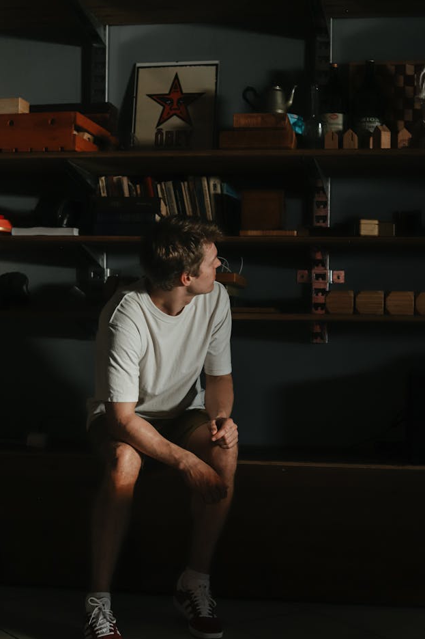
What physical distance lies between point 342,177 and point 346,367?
76cm

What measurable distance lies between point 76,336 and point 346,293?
116 cm

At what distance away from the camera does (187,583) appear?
8.40ft

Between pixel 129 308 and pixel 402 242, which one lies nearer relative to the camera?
pixel 129 308

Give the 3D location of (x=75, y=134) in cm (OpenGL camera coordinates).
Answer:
(-52, 70, -317)

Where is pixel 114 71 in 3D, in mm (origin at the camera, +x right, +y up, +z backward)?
(-411, 1043, -3517)

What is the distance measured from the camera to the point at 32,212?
3.55m

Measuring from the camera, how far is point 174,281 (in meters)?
2.56

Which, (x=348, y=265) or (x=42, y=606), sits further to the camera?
(x=348, y=265)

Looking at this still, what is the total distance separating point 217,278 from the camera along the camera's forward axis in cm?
312

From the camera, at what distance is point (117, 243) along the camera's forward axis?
10.7ft

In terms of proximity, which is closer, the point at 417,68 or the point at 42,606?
the point at 42,606

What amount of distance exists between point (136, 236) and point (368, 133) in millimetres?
960

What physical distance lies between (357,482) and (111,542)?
87cm

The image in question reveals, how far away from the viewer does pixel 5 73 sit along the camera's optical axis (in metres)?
3.60

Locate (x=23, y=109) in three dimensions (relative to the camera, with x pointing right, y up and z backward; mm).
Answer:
(-754, 836, -3331)

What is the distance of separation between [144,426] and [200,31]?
6.00 ft

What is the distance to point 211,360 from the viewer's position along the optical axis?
282cm

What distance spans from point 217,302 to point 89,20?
139 cm

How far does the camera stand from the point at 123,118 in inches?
138

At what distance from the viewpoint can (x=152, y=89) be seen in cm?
346
